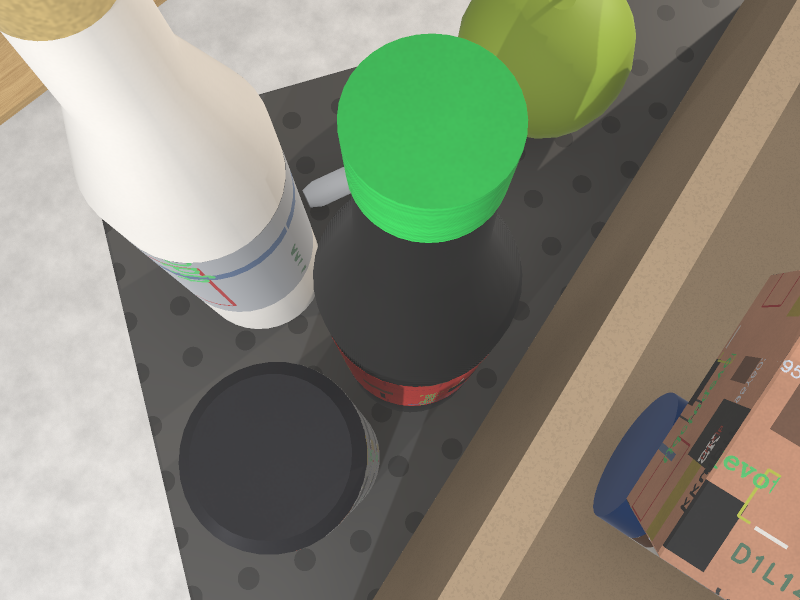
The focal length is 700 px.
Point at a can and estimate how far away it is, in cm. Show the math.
Pixel: (276, 458)
Edge pixels: (205, 526), (341, 390)
Size in the image = sqrt((341 - 205)**2 + (526 - 390)**2) = 192 px
Physical size ~ 5.2 cm
Depth = focal length * physical size / size in the image = 700 * 5.2 / 192 = 19.0 cm
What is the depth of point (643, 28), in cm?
37.4
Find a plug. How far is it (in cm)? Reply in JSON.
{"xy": [327, 188], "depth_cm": 34.0}
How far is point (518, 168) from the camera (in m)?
0.35
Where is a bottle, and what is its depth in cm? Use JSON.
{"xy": [423, 219], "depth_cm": 11.1}
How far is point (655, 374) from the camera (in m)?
0.33
